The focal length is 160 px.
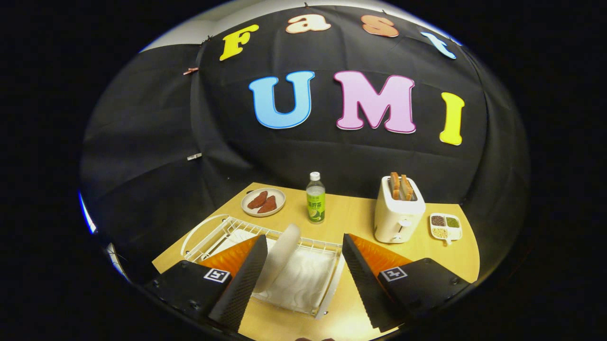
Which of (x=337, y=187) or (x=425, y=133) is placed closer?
(x=425, y=133)

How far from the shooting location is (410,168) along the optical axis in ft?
1.972

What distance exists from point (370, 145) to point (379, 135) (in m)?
0.065

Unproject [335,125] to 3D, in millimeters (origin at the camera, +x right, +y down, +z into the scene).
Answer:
(116, -246, 603)

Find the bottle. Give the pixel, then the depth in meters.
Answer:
[315, 201], 0.478 meters

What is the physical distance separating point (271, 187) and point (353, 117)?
21.83 inches

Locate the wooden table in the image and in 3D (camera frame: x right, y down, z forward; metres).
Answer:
(351,215), at (0.165, 0.170, 0.562)

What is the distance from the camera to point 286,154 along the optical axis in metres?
0.730

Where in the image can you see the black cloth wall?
(156, 142)

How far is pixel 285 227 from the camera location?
0.518 meters

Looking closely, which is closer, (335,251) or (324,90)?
(335,251)

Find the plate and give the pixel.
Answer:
(283,251)

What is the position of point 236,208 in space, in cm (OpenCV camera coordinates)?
(-31.5, 15.7, 62.1)

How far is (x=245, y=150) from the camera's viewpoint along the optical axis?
78.3cm

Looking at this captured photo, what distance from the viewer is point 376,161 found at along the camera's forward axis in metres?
0.633

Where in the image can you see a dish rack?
(313, 246)

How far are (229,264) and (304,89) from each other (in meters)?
0.681

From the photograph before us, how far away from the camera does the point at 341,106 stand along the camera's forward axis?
55.7cm

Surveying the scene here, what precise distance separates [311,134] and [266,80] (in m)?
0.375

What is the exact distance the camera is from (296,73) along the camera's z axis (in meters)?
0.521

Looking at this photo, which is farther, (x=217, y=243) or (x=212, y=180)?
(x=212, y=180)

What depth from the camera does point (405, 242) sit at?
1.300ft
